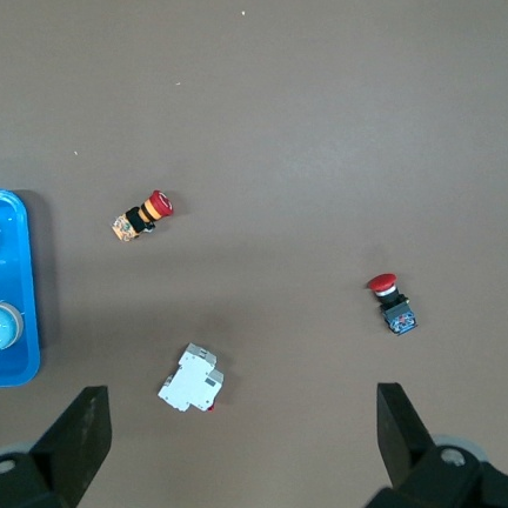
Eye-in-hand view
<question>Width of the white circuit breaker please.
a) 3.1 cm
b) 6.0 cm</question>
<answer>b</answer>
